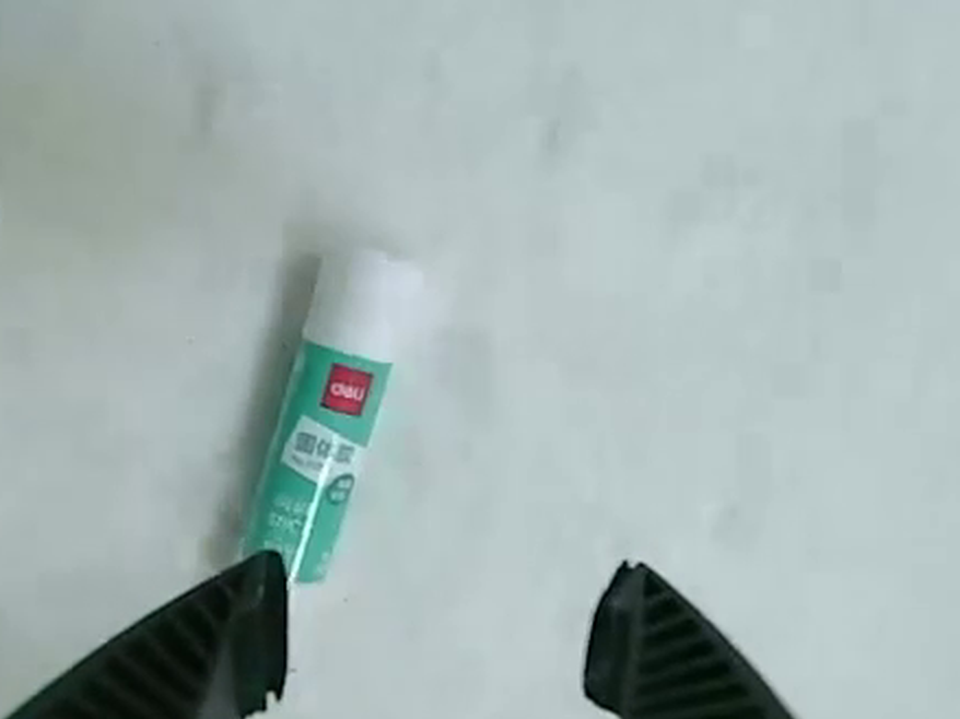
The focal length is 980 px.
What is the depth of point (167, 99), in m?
0.208
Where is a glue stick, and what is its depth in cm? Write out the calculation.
Location: (368, 289)
Opposite edges: (285, 400), (372, 428)
Apparent size = √((372 - 285)² + (428 - 400)²) = 91 px
Physical size ≈ 2.0 cm
Distance from the camera = focal length · physical size / apparent size = 980 · 2.0 / 91 = 21.5 cm
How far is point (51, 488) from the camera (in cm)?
22.2
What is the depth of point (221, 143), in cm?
21.1
